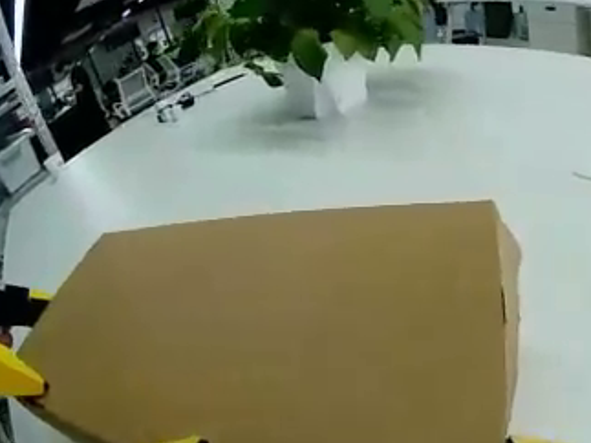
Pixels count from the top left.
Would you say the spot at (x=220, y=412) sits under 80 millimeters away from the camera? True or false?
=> False
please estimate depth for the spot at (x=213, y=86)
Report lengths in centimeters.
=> Roughly 135.6 centimeters from the viewpoint.
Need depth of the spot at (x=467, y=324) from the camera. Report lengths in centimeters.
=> It's roughly 11.7 centimeters from the lens.
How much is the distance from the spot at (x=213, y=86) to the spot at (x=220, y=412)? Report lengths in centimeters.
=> Just about 139.0 centimeters.
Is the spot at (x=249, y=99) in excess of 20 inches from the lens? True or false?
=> True
